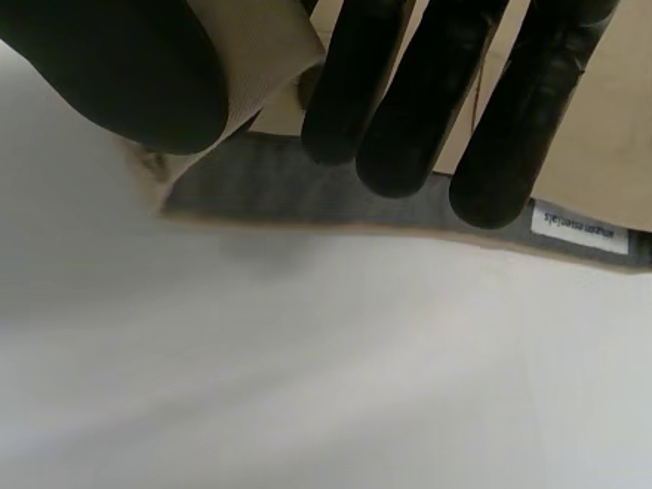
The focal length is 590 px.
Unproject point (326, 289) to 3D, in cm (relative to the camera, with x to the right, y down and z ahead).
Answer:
(0.0, 1.8, 23.3)

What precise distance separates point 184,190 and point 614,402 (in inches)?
9.89

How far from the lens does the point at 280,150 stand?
22.4cm

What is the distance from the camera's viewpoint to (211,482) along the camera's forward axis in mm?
208

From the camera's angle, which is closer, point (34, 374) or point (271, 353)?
point (34, 374)

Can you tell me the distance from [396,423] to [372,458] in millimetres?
17

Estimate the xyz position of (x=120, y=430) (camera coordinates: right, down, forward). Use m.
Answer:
(-0.068, 0.062, 0.195)

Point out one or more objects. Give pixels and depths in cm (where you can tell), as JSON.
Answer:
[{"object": "waistband", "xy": [240, 24]}, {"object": "small white label", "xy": [578, 230], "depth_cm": 30.6}]

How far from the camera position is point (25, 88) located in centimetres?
18.4

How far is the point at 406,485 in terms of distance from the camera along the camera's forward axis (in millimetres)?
246

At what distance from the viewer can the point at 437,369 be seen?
0.846 ft

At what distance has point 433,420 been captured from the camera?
0.255 m

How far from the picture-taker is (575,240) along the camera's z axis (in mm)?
305

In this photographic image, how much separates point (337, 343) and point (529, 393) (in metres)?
0.110

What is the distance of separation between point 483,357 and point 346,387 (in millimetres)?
74

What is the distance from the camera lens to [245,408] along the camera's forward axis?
215 mm

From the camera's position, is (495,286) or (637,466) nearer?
(495,286)

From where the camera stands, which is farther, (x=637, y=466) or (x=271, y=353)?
(x=637, y=466)
